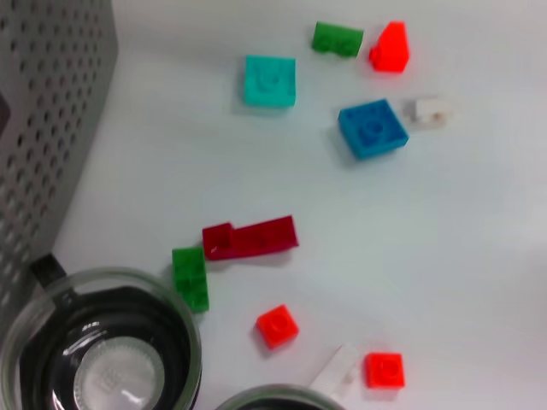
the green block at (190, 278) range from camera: 25.6 centimetres
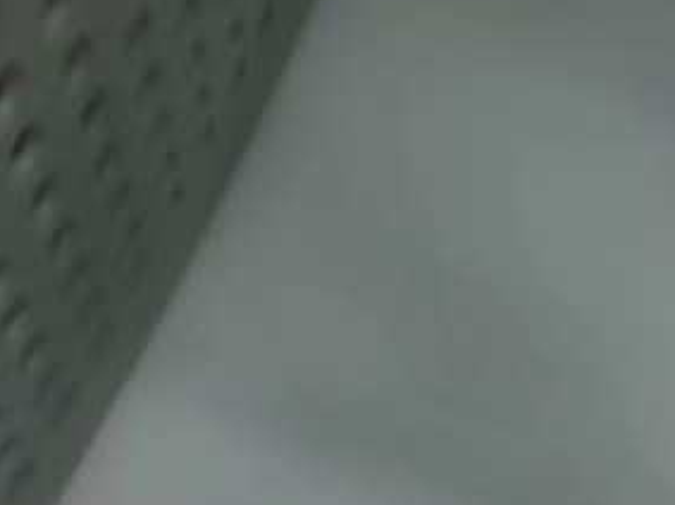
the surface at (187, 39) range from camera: 17.1 centimetres
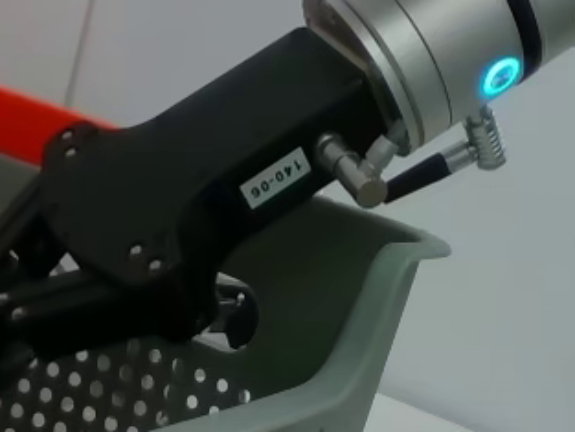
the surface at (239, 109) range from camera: 33.3 centimetres
